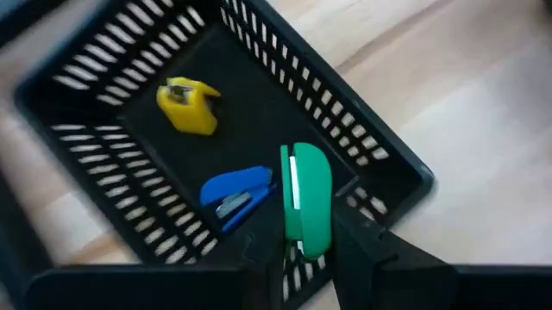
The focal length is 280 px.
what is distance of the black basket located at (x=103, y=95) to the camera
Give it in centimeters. 15.8 centimeters
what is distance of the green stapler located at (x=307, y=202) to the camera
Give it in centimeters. 8.9 centimeters
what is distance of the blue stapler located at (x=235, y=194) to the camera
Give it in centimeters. 15.5 centimeters
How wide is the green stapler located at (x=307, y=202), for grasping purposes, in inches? 0.6 inches
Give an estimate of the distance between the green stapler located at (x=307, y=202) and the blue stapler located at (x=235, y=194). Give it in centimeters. 7.4 centimeters
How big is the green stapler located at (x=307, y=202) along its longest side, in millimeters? 40 millimeters
